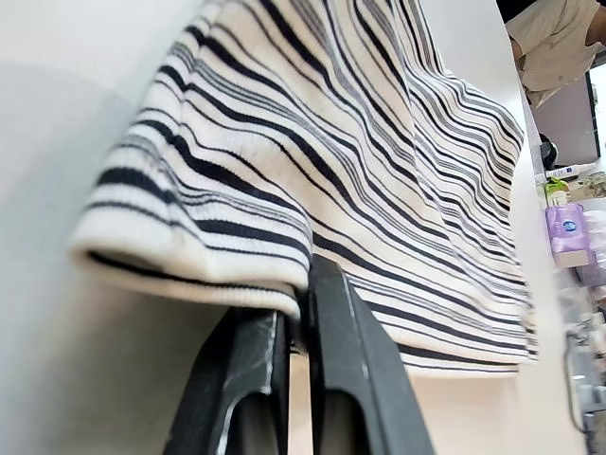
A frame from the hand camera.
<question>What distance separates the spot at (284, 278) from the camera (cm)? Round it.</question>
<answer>The camera is 7 cm from the spot at (284, 278).</answer>
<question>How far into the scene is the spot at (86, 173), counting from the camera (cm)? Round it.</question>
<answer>Depth: 8 cm.</answer>
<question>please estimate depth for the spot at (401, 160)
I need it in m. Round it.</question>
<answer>About 0.16 m from the camera.</answer>
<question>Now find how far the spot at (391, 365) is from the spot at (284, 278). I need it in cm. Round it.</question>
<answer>Estimated: 3 cm.</answer>
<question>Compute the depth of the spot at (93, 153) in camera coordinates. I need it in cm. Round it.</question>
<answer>8 cm or so.</answer>
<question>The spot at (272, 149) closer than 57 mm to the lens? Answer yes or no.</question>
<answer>No</answer>
